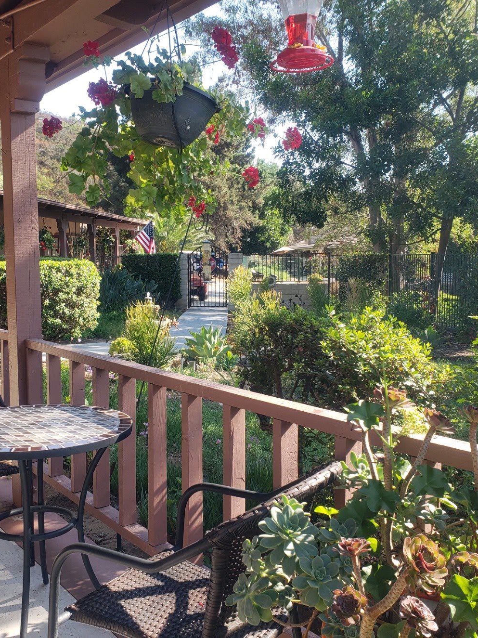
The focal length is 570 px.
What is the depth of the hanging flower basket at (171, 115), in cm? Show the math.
Endpoints: (131, 110), (219, 110)
Actual span ≈ 33.4 cm
Span in the image = 219 - 131 = 88 px
Distance = focal length × actual span / span in the image = 570 × 33.4 / 88 = 216.3 cm
